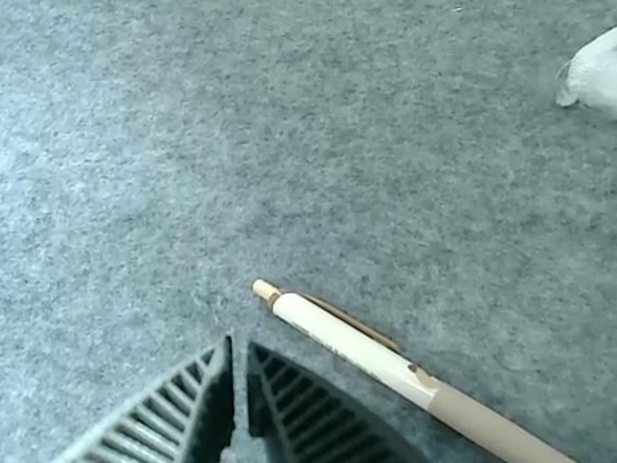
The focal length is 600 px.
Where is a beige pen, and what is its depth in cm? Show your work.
Location: (443, 405)
Endpoints: (447, 426), (466, 395)
Span in pixels = sqrt((466 - 447)**2 + (426 - 395)**2) = 36 px
Physical span ~ 1.0 cm
Distance = focal length * physical span / span in pixels = 600 * 1.0 / 36 = 16.7 cm
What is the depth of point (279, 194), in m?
0.234
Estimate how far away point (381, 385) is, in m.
0.189
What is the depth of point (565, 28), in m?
0.247
